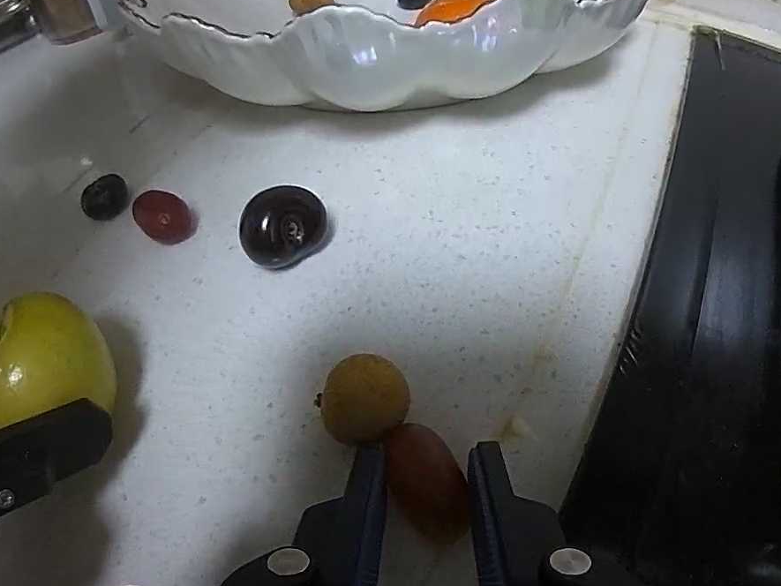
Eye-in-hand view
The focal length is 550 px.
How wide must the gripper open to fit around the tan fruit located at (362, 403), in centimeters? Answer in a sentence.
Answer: For the tan fruit located at (362, 403), the width is 2.3 cm.
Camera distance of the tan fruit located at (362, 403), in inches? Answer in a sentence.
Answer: The estimated depth of the tan fruit located at (362, 403) from the camera is 5.0 in.
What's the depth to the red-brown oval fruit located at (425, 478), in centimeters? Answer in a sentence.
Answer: Looking through the camera, the red-brown oval fruit located at (425, 478) is about 11.9 cm away.
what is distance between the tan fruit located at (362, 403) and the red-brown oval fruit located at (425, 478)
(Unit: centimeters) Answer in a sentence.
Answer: The segment joining the tan fruit located at (362, 403) and the red-brown oval fruit located at (425, 478) has a length of 2.4 cm.
